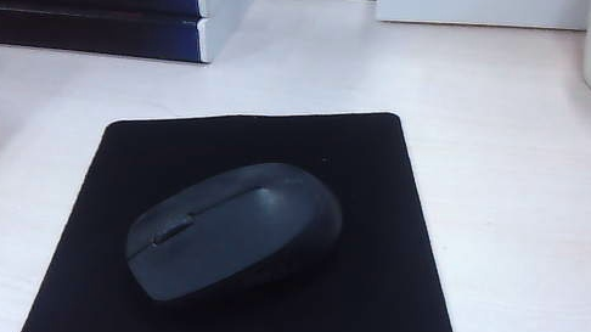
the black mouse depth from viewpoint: 23.6 centimeters.
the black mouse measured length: 9.7 centimeters.
